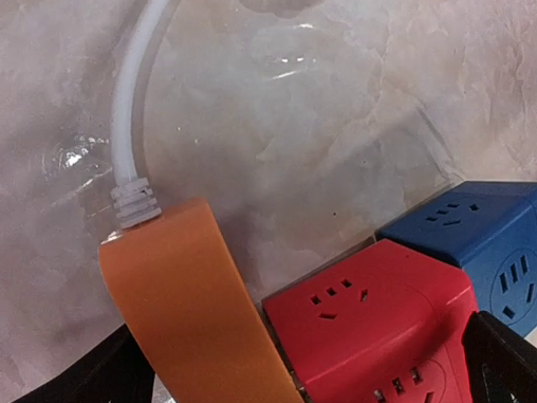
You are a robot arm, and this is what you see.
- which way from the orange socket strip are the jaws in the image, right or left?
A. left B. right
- B.
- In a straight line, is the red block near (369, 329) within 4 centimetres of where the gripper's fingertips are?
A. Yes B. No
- A.
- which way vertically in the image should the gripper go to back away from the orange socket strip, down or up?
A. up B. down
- B.
